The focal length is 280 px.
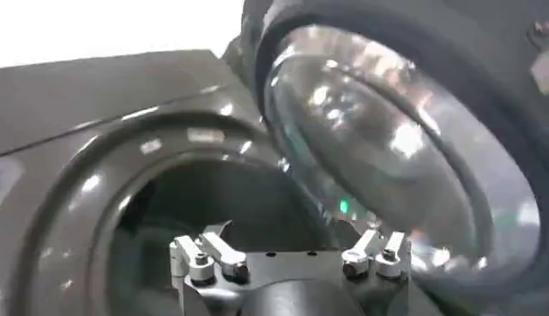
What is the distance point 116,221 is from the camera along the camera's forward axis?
0.371 metres

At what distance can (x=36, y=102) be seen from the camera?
1.293 feet

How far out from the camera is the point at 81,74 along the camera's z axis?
1.507 feet

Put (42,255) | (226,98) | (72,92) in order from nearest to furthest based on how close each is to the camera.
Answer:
1. (42,255)
2. (72,92)
3. (226,98)

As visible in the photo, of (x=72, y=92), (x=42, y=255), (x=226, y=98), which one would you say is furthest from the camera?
(x=226, y=98)

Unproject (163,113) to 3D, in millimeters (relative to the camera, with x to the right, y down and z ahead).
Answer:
(-190, -77, 491)

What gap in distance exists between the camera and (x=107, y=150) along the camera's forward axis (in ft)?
1.348

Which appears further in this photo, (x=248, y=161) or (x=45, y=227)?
(x=248, y=161)

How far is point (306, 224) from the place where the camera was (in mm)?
557

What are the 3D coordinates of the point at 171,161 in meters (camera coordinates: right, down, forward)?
(-0.165, 0.004, 0.459)

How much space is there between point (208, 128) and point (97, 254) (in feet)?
0.869

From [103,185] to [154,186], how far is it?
70 mm

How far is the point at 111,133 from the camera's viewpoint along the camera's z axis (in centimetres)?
42.7

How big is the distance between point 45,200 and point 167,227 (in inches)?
6.31

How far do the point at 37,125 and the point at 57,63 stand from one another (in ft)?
0.423

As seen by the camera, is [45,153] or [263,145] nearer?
[45,153]

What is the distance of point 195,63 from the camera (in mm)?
636

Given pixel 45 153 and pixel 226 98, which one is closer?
pixel 45 153

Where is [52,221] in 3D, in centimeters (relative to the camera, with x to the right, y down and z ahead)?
(-26.0, 7.4, 33.2)

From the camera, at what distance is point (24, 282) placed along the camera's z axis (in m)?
0.296

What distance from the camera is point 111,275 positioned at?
350 millimetres

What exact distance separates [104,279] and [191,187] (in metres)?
0.181

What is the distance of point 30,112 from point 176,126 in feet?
0.643
